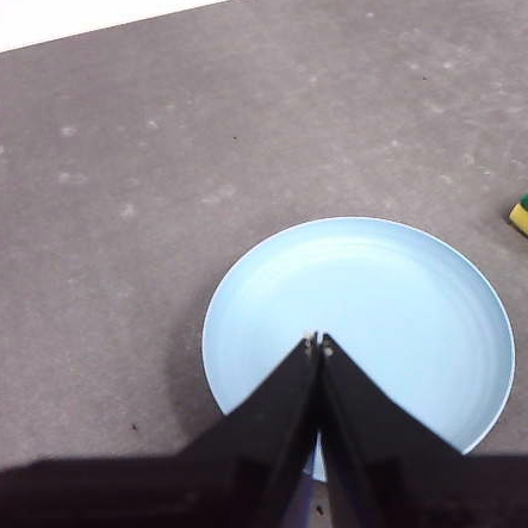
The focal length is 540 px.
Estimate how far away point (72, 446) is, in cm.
32.8
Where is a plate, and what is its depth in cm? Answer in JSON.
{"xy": [362, 280], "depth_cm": 40.6}
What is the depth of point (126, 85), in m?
0.603
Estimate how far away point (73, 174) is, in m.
0.500
